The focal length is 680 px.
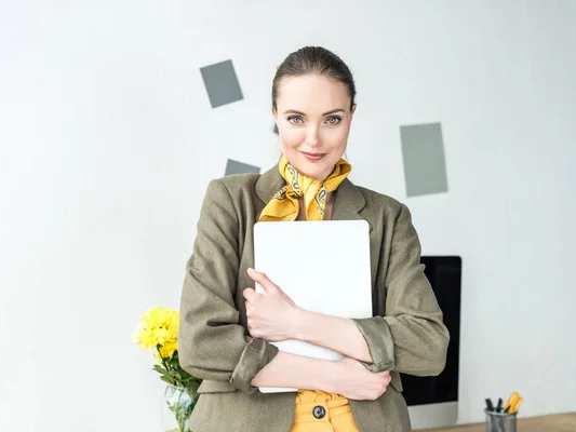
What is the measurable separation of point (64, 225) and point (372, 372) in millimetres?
948

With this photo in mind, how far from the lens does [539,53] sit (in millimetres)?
2229

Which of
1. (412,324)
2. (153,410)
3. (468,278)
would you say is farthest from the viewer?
(468,278)

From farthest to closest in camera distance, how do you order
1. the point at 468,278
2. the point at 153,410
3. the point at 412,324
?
the point at 468,278, the point at 153,410, the point at 412,324

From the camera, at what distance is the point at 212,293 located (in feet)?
3.48

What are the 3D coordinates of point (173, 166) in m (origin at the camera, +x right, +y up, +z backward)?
(-0.30, 0.13, -1.79)

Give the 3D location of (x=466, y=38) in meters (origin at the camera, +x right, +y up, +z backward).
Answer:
(0.56, 0.56, -2.15)

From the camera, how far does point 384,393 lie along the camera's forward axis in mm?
1110

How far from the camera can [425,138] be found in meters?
2.09

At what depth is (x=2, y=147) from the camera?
5.37ft

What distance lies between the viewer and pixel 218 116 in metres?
1.85

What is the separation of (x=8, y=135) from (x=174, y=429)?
813mm

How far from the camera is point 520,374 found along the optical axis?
217cm

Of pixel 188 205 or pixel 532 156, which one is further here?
pixel 532 156

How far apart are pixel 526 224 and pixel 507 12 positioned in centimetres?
69

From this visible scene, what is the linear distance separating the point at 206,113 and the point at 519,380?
50.8 inches

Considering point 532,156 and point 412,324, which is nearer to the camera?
point 412,324

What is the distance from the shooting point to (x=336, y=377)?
1.05 m

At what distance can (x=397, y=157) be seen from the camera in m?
2.05

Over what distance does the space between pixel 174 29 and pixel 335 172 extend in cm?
81

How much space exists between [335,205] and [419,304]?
8.8 inches

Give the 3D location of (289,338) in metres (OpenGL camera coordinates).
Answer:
(0.00, -0.19, -1.06)

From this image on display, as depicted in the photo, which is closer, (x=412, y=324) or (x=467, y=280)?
(x=412, y=324)
